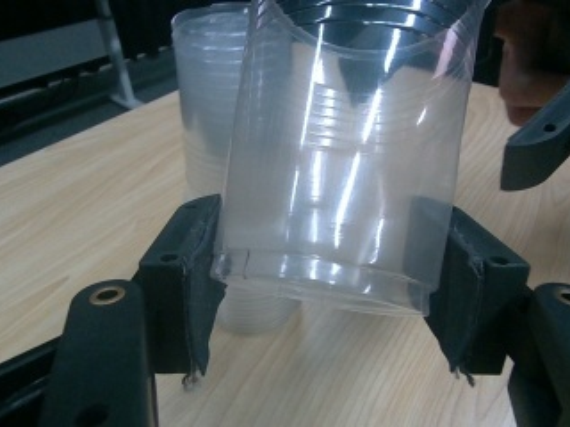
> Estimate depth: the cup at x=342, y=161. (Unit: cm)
About 7.3 centimetres from the camera.
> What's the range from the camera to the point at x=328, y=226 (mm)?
Somewhere near 72 millimetres.
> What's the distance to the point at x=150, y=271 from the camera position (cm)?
It's 7.0 centimetres away.
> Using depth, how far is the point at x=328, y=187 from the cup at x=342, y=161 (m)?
They're about 0.006 metres apart.
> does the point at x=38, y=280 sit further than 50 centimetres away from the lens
No.
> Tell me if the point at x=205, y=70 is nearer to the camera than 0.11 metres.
No.
